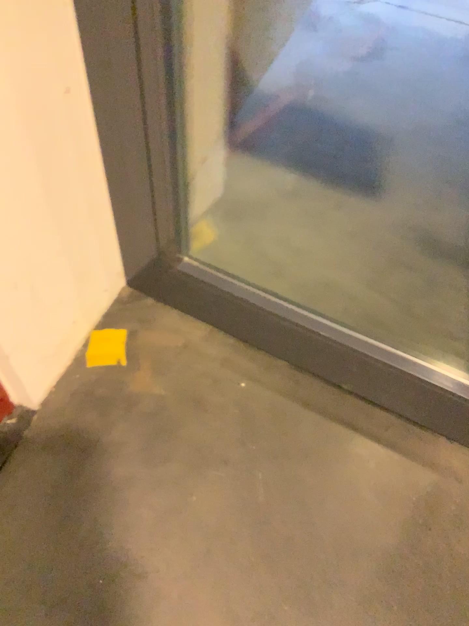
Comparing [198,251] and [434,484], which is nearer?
[434,484]

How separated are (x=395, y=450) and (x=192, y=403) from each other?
542 millimetres

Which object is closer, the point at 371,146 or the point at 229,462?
the point at 229,462

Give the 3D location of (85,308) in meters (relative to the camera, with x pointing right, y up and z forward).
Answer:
(-0.41, 0.00, 1.46)

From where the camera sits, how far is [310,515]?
1246 millimetres

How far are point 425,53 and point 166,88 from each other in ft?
7.07

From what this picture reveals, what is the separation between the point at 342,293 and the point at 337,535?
29.4 inches

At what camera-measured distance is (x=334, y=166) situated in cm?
209

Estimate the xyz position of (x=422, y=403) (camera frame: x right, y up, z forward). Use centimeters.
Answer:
(48, -25, 134)

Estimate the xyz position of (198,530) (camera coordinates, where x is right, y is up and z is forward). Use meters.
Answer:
(-0.08, -0.51, 1.21)

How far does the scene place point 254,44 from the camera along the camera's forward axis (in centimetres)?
230

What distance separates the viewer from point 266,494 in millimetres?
1271

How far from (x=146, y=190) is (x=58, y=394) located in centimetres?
59

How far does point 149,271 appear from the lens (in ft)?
5.10

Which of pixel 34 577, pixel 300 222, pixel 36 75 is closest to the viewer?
pixel 36 75

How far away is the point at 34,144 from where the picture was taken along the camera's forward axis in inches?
40.7

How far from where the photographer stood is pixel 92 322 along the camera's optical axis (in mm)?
1524

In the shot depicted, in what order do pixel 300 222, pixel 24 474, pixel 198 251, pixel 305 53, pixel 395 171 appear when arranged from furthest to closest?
pixel 305 53 → pixel 395 171 → pixel 300 222 → pixel 198 251 → pixel 24 474

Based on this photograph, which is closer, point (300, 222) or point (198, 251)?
point (198, 251)

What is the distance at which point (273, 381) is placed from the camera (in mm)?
1468

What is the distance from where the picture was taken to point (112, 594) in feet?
3.69

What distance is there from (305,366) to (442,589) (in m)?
0.61

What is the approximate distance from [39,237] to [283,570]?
0.91 metres
